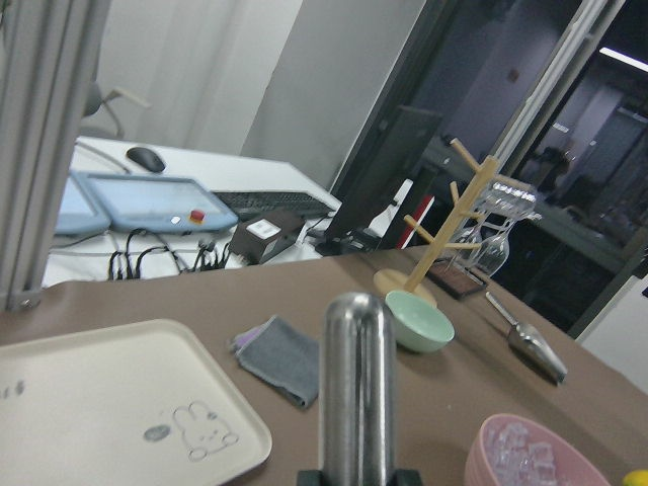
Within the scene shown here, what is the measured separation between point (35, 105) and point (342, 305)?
0.365m

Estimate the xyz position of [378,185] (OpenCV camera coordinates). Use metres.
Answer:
(0.111, -0.124, 0.973)

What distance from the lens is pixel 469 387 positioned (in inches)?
26.36

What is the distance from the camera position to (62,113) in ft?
1.297

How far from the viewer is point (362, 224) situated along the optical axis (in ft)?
3.318

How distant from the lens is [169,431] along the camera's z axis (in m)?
0.415

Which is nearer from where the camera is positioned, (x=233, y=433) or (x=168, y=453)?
(x=168, y=453)

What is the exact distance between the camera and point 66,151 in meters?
0.413

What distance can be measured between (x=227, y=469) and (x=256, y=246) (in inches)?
18.45

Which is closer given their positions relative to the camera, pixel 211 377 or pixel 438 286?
pixel 211 377

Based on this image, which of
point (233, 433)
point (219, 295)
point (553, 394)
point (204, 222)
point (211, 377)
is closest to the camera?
point (233, 433)

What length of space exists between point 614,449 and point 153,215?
0.849 metres

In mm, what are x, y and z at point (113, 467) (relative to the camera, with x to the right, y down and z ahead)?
(-167, 176, 373)

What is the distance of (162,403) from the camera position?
17.06 inches

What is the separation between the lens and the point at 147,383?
442 mm

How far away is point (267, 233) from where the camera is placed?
855mm

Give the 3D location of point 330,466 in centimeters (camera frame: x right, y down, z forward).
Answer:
(0.2, 5.9, 12.5)

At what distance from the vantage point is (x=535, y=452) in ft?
1.793

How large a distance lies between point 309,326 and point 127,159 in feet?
2.005

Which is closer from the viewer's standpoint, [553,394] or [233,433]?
[233,433]

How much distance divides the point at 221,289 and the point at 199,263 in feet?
0.694

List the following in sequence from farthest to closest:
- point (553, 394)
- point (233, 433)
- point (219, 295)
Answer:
point (553, 394)
point (219, 295)
point (233, 433)

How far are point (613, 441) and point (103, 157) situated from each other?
1046 millimetres
